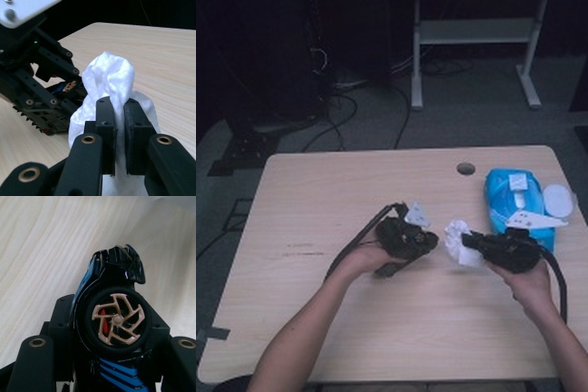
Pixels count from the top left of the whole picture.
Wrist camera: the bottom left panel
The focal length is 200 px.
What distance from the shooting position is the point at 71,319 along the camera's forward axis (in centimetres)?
8.0

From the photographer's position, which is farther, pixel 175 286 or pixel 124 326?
pixel 175 286

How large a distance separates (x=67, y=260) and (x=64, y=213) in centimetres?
5.6

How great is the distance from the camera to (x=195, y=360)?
6.4cm

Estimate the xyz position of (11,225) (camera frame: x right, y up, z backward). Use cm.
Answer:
(-9.0, 7.1, -19.9)

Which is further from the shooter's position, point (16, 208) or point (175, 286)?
point (16, 208)

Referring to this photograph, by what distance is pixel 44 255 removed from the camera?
18.3cm

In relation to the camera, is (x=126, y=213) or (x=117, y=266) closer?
(x=117, y=266)

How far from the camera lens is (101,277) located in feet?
0.273

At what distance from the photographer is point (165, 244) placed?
0.595ft

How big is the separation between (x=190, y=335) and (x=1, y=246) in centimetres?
18.5

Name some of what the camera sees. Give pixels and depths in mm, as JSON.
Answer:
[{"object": "tan spoked wheel", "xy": [115, 320], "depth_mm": 76}]

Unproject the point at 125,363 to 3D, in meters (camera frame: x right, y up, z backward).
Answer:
(0.010, -0.026, -0.073)

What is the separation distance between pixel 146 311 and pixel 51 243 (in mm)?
139

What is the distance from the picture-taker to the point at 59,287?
16.9cm

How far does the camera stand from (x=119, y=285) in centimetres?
8.1

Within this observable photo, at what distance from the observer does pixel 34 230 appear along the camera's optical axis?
0.639ft

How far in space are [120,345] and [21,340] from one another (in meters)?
0.106
